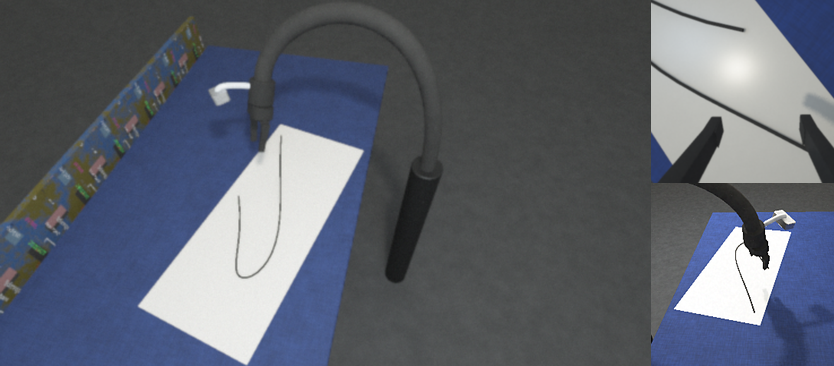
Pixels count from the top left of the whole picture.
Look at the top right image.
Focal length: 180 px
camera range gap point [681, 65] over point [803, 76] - 3 inches
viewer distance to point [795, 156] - 10 inches
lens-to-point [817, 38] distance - 8 inches
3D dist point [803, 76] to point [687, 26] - 8 inches
